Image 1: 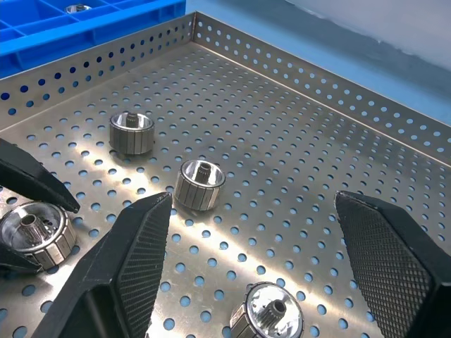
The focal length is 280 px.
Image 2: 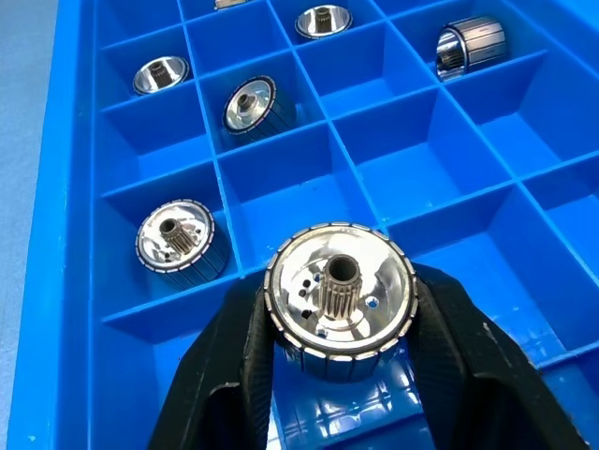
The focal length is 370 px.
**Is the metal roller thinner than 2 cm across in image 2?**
no

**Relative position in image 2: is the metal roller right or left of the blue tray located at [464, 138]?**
left

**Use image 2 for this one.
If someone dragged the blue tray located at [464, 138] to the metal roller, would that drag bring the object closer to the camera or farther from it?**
closer

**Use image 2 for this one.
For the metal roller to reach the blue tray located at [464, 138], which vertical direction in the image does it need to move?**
up

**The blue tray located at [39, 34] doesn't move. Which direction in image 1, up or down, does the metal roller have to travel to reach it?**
up

